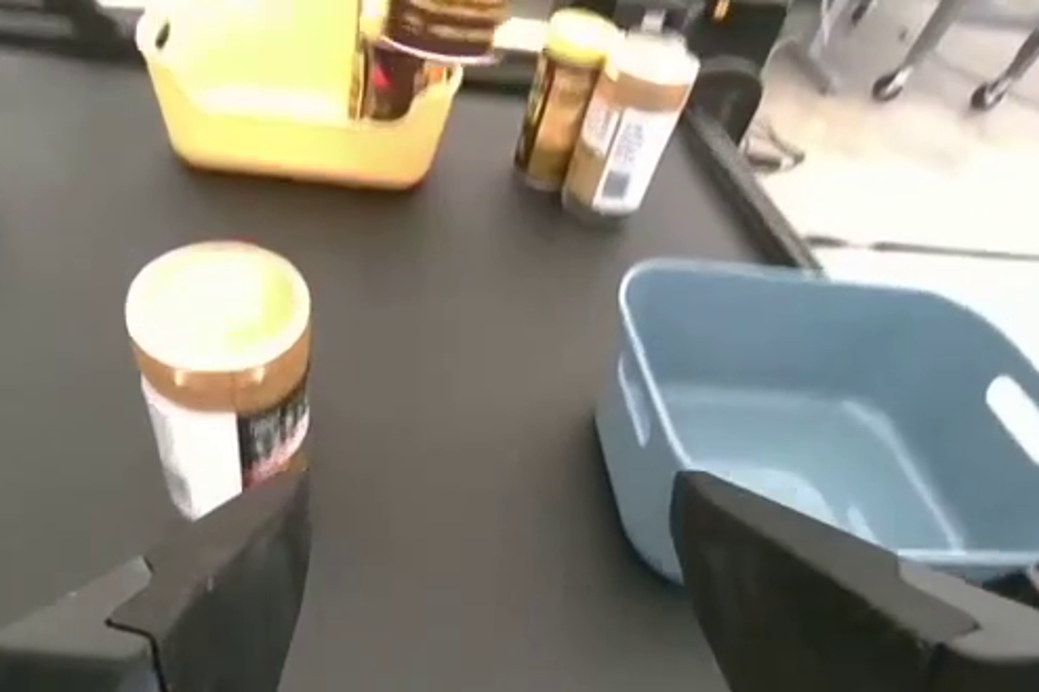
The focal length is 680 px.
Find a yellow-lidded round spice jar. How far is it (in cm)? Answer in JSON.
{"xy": [219, 295], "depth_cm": 22.5}
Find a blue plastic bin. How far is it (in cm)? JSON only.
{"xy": [798, 381], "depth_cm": 38.6}
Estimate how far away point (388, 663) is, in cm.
26.2
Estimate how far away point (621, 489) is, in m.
0.312
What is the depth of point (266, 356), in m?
0.211
